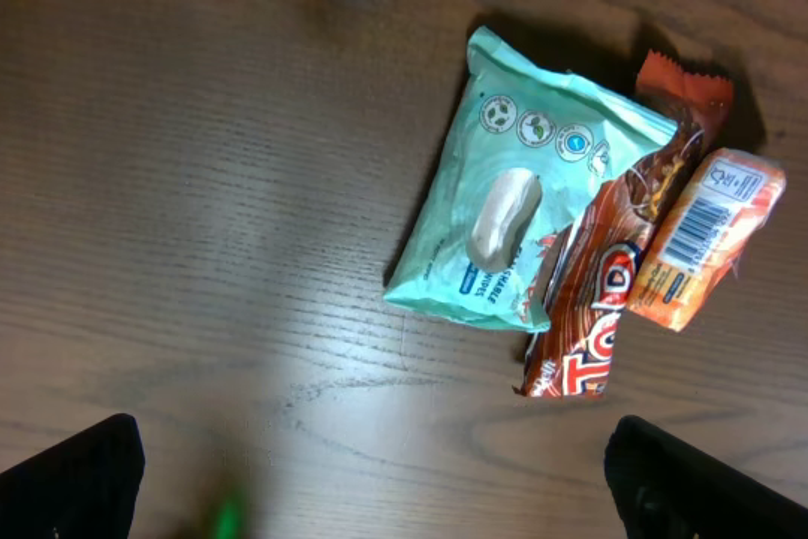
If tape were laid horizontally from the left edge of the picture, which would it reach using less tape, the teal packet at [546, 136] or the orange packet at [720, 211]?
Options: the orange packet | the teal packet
the teal packet

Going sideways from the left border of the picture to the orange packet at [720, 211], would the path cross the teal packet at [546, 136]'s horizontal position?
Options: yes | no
yes

